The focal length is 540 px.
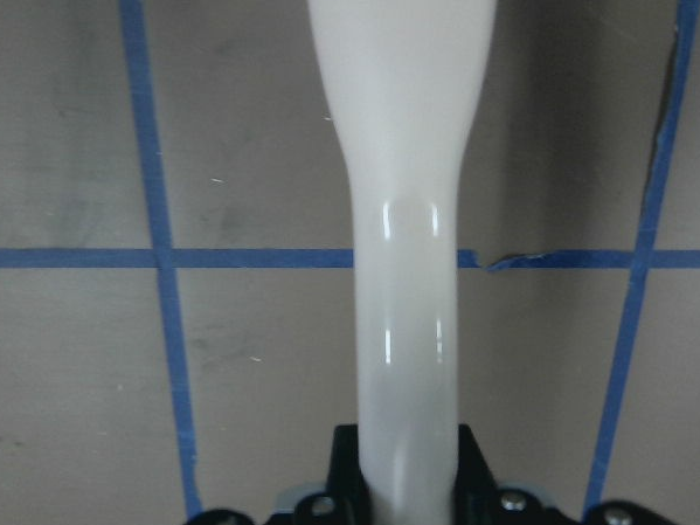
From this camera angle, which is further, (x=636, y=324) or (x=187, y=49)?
(x=636, y=324)

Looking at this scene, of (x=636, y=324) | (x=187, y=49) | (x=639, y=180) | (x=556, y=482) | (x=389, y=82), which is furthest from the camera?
(x=556, y=482)

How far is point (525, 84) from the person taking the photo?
0.781 ft

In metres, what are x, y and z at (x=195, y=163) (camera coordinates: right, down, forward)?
(-0.070, -0.045, 0.250)

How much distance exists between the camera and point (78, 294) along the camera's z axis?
0.271 metres

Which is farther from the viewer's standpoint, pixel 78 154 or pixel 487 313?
pixel 487 313

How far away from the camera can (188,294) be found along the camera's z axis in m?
0.272

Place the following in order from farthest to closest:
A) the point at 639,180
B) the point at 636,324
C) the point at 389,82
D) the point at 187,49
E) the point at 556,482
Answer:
the point at 556,482, the point at 636,324, the point at 639,180, the point at 187,49, the point at 389,82

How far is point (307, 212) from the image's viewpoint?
0.847ft

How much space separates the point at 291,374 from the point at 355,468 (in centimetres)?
16.0

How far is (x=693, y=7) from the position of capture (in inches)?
8.89

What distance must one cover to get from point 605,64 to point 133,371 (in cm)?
27.2

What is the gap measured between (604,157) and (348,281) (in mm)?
134

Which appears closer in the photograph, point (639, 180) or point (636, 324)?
point (639, 180)

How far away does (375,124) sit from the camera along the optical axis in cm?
10.7

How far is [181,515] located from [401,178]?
0.291 m

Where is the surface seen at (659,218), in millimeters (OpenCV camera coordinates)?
(151, -22, 260)

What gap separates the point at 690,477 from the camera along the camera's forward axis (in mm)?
317

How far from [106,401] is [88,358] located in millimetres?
27

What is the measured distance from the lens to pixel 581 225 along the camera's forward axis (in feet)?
0.859

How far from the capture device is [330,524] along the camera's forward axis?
0.352 ft

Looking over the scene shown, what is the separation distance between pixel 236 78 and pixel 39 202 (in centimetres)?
11.0

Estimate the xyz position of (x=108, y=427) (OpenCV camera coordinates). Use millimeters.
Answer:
(-132, 90, 298)
